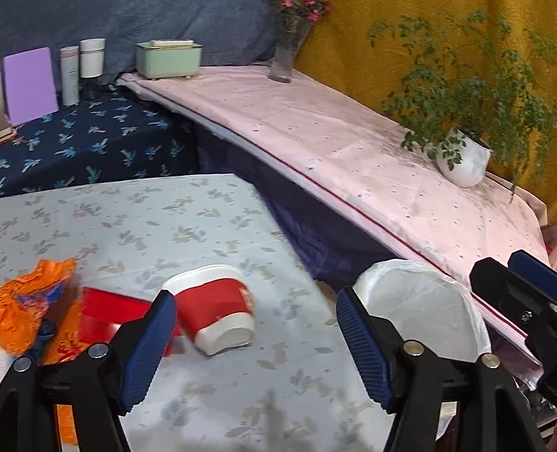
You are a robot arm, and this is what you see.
distance from camera to the spot at <115, 68> (mm)? Return JSON.
=> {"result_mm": 733}
how far away is the spot at <408, 148> from the camera in this shot
In mm, please. Return JSON.
=> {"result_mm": 665}
Tell me how far it is between the spot at <115, 68> and the spot at <414, 311>. In mm, please. Return JSON.
=> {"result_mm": 1066}
i need the depth for the spot at <188, 421>
In mm, please. Return JSON.
=> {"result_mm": 200}
Could you tell me how far apart the spot at <242, 3> and the spot at <188, 421> really are (mm)? Return JSON.
=> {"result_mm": 1215}
Is the spot at <490, 292> less than 60 millimetres out from the lens? Return JSON.
=> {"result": false}
Which is nearer to the camera, would you say: the spot at <160, 325> or the spot at <242, 3>? Return JSON.
=> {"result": "spot at <160, 325>"}
Taking depth into account, what's the distance between the spot at <160, 325> and the spot at <490, 292> (mm)? Return JSON.
=> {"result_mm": 138}
